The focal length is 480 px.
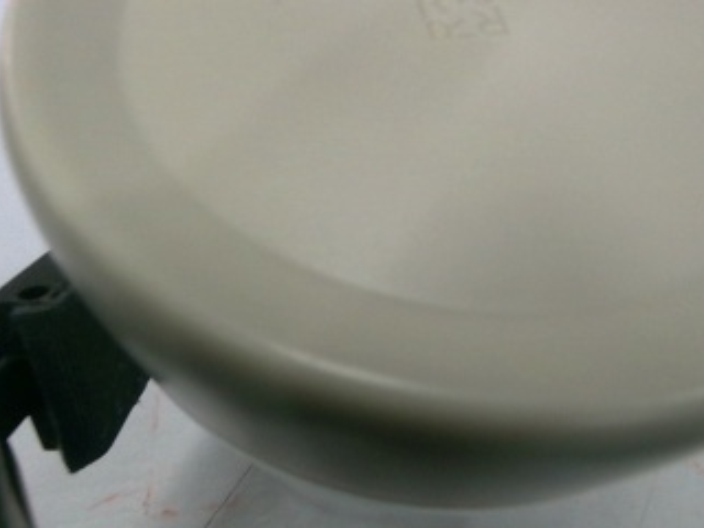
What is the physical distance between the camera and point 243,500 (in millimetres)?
122

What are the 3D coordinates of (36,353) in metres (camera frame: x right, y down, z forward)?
(-0.047, 0.013, 0.072)

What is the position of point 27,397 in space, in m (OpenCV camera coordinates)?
(-0.050, 0.021, 0.075)

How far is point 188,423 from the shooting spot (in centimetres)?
13.1

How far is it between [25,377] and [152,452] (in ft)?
0.20

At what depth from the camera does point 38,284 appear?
77 millimetres

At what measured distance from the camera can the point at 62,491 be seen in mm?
123

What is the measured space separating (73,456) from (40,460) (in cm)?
6.2

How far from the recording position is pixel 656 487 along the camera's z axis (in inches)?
4.93

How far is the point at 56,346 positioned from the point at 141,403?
69 mm

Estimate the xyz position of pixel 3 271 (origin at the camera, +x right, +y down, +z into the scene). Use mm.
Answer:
(-109, 2, 153)

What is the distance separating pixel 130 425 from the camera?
0.13m

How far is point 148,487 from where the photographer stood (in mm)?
123

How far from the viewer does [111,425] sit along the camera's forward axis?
8.2 cm

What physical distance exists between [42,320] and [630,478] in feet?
0.46

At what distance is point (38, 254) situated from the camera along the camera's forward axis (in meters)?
0.16

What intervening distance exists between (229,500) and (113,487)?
0.03 m
